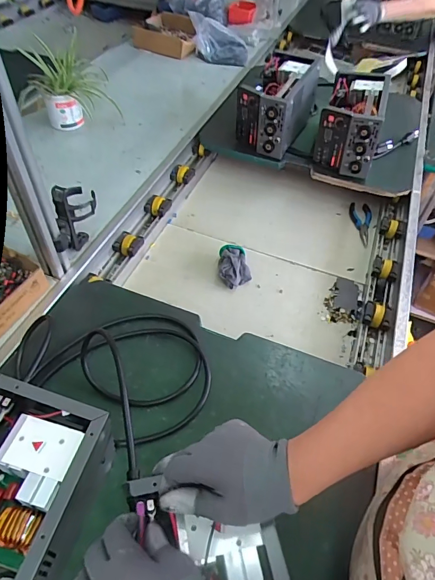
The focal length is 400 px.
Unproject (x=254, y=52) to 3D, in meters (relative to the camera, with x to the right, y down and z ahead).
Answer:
(0.147, -0.935, 1.572)

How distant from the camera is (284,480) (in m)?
0.369

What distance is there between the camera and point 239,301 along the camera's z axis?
33.87 inches

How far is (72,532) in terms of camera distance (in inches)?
19.14

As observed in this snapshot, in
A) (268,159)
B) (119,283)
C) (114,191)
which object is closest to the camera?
(119,283)

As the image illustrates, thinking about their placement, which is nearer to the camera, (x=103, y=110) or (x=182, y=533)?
(x=182, y=533)

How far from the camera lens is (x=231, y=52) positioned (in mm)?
1436

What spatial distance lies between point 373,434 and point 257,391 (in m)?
0.322

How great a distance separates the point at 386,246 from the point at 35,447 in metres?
0.849

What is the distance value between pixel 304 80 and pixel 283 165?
0.719 feet

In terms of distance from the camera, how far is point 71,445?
0.437 m

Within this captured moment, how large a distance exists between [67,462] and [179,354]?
0.896 feet

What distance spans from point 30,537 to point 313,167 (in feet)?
3.192

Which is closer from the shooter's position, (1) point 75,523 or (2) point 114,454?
(1) point 75,523

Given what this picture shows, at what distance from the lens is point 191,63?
4.583ft

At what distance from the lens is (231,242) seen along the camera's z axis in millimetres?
983

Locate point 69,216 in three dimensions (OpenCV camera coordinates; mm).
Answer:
(-278, -139, 748)

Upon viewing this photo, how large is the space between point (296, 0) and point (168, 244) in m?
1.813

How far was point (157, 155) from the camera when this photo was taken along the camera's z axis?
1.050 meters

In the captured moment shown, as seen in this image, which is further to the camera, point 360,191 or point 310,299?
point 360,191

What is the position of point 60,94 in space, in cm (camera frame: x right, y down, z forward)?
(-39.5, -49.4, 100.5)

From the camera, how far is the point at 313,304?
2.849ft

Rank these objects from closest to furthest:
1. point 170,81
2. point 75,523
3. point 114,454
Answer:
point 75,523
point 114,454
point 170,81
